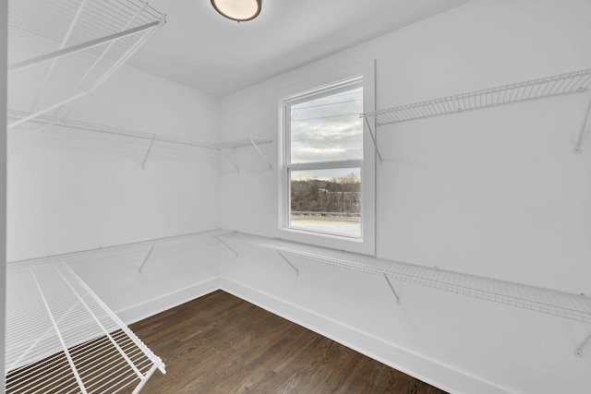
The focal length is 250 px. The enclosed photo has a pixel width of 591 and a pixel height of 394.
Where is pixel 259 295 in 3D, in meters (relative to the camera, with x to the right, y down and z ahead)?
(-0.37, 1.00, 2.53)

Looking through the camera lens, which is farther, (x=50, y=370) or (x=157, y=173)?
(x=157, y=173)

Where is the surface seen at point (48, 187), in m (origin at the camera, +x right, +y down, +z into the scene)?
(-1.77, -0.07, 1.79)

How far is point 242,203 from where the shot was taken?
271 centimetres

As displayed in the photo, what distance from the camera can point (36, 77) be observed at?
174cm

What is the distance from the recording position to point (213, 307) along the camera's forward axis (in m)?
2.48

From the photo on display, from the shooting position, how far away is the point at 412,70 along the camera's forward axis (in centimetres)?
162

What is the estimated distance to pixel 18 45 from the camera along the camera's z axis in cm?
154

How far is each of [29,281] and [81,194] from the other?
0.68 metres

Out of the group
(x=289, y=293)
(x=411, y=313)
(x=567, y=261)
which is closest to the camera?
(x=567, y=261)

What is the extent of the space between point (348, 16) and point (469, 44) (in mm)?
720

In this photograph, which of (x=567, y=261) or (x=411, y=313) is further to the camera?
(x=411, y=313)

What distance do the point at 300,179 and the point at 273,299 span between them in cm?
118

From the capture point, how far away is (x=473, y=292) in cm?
122

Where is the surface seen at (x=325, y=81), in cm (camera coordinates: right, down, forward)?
(24, -94, 203)

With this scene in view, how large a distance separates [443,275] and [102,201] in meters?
2.55

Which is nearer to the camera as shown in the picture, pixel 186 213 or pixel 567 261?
pixel 567 261

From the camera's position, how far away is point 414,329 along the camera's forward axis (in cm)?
163

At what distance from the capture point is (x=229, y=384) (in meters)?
1.54

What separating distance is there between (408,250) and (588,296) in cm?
79

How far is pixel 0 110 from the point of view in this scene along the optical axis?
0.34 metres

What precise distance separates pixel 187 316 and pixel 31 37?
2.40 meters

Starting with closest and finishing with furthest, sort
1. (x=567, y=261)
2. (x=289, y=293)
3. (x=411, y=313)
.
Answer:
(x=567, y=261)
(x=411, y=313)
(x=289, y=293)
